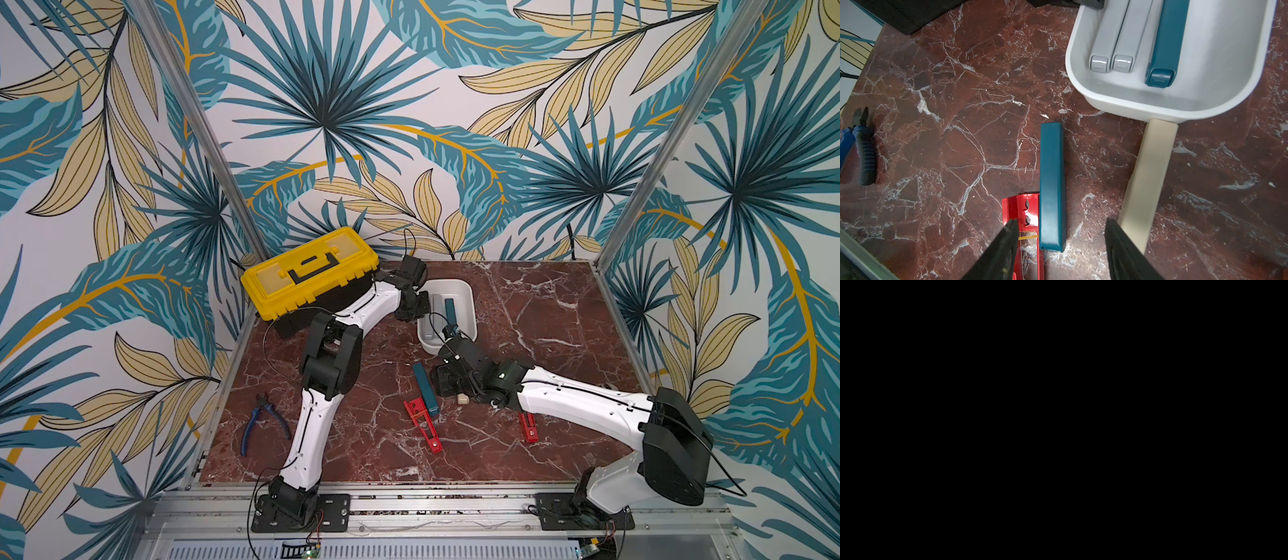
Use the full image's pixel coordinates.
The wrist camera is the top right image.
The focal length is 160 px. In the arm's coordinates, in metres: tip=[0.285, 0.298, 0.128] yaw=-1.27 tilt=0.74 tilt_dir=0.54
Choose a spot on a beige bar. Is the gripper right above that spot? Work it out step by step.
Beige bar: pixel (1148, 179)
Going straight down, the gripper lands at: (1080, 203)
Gap right in the image ≈ 0.074 m
Gap up in the image ≈ 0.028 m
Image right, in the arm's axes = (cos(yaw), sin(yaw)) = (cos(-1.27), sin(-1.27)) = (0.296, -0.955)
Image up, in the arm's axes = (-sin(yaw), cos(yaw)) = (0.955, 0.296)
Move = gap right * image right + gap up * image up = 0.074 * (0.296, -0.955) + 0.028 * (0.955, 0.296) = (0.049, -0.062) m
Goal = tip + move = (0.285, 0.298) + (0.049, -0.062) = (0.334, 0.236) m
Length of the move = sqrt(0.049^2 + (-0.062)^2) = 0.079 m
Lined up (within 0.02 m)? 0.079 >= 0.02, so no
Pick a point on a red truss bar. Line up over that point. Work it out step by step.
Red truss bar: pixel (1020, 208)
Going straight down, the gripper lands at: (1080, 203)
Gap right in the image ≈ -0.084 m
Gap up in the image ≈ -0.008 m
Image right, in the arm's axes = (cos(yaw), sin(yaw)) = (cos(-1.27), sin(-1.27)) = (0.296, -0.955)
Image up, in the arm's axes = (-sin(yaw), cos(yaw)) = (0.955, 0.296)
Move = gap right * image right + gap up * image up = -0.084 * (0.296, -0.955) + (-0.008) * (0.955, 0.296) = (-0.033, 0.078) m
Goal = tip + move = (0.285, 0.298) + (-0.033, 0.078) = (0.252, 0.376) m
Length of the move = sqrt((-0.033)^2 + 0.078^2) = 0.085 m
Lined up to begin with (within 0.02 m)? 0.085 >= 0.02, so no
